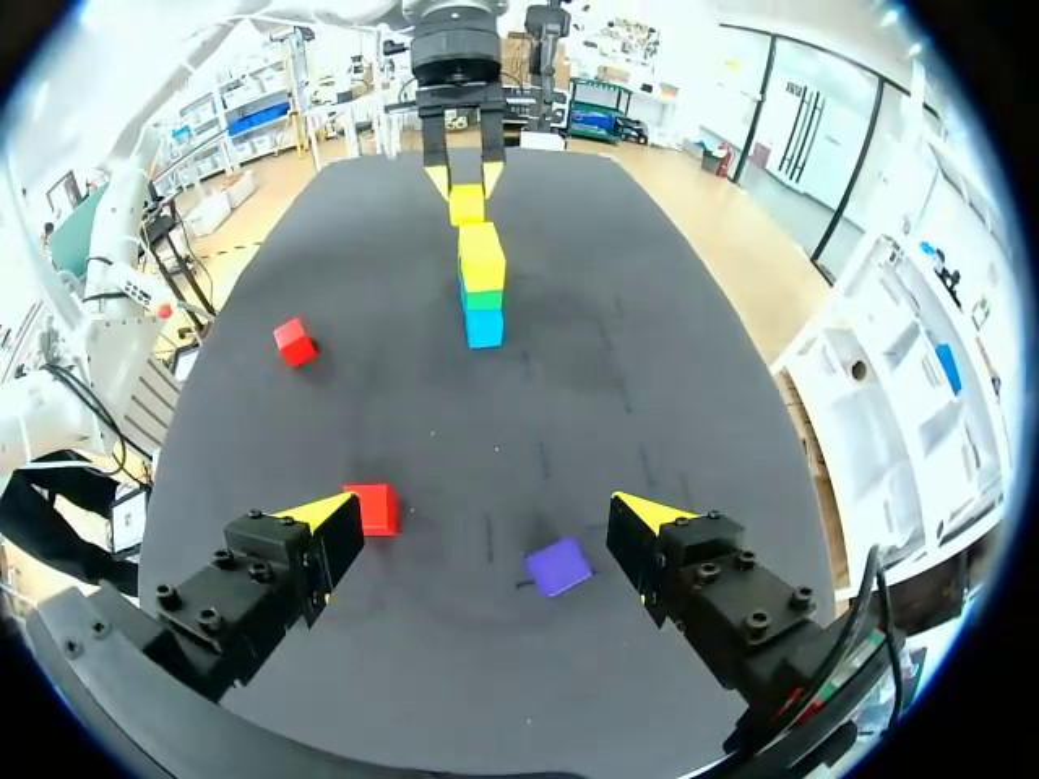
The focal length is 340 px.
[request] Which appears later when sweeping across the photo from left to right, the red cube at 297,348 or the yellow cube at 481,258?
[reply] the yellow cube
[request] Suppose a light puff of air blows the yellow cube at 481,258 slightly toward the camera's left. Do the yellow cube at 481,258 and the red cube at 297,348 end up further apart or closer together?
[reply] closer together
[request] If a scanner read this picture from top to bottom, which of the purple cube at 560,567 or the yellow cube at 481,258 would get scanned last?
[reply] the purple cube
